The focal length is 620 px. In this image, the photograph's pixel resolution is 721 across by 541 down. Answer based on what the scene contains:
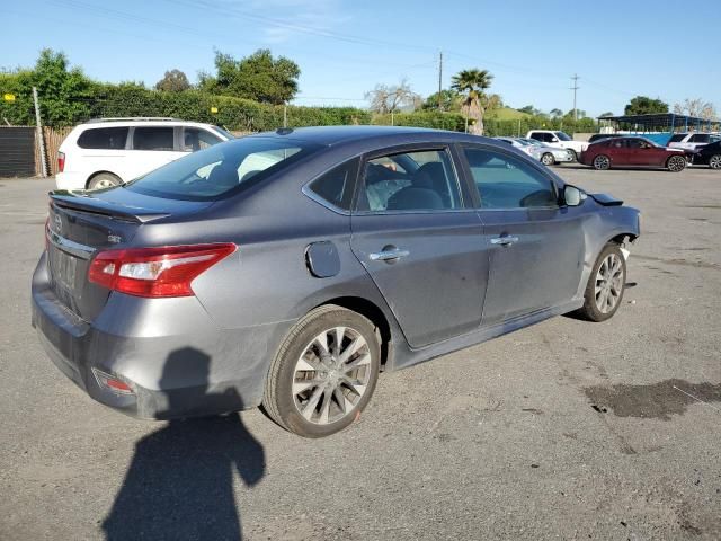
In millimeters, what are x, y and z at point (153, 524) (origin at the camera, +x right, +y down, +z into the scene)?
(-862, 1060, 2582)

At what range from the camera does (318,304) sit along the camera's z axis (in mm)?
3121

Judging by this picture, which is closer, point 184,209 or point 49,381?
point 184,209

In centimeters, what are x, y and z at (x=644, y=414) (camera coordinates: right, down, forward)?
(169, 85, 367)

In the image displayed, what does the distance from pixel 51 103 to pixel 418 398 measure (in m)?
23.4

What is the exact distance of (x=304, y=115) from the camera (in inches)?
1395

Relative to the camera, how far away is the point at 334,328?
3.22 metres

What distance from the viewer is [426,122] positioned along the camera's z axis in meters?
45.7

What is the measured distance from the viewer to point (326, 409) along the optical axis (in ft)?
10.8

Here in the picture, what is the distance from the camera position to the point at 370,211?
3447mm

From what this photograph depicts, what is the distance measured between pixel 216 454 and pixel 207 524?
1.93ft

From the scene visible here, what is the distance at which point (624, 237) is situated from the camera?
542 cm

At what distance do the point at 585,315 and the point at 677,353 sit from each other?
784mm

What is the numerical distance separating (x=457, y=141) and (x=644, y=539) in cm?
251

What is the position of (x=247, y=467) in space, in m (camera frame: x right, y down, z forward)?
(-0.56, 0.97, 3.04)

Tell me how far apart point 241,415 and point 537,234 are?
2.35 metres

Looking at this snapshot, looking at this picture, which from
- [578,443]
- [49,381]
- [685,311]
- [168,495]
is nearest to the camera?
[168,495]

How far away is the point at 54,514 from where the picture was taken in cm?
264

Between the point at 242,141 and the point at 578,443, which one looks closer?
the point at 578,443

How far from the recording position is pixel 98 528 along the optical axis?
8.40ft

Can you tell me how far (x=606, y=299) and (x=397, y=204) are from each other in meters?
2.58

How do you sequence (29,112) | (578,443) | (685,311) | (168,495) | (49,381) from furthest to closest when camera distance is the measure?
(29,112)
(685,311)
(49,381)
(578,443)
(168,495)
